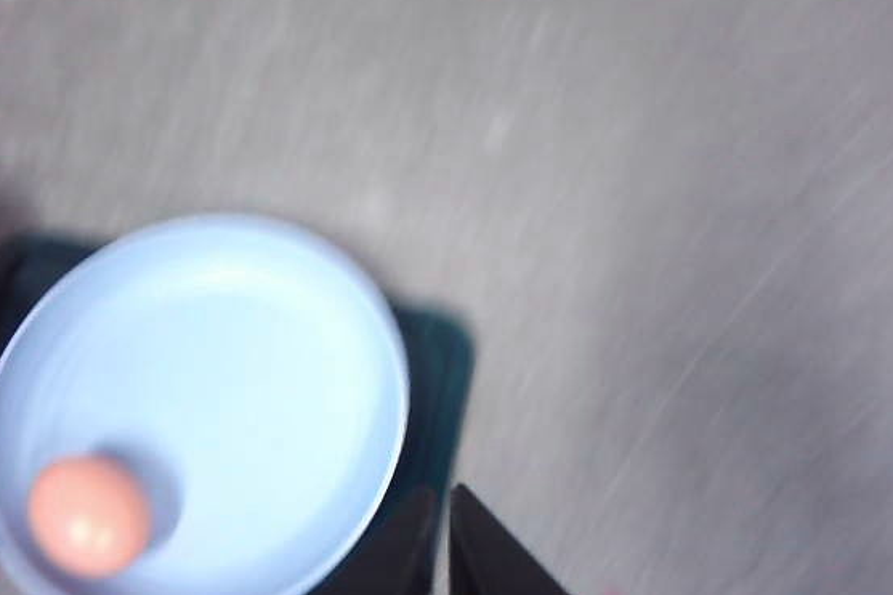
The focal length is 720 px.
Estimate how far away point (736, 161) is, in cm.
45.6
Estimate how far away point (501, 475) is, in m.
0.370
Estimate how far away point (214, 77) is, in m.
0.462
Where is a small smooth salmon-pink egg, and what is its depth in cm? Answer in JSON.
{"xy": [88, 504], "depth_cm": 31.5}
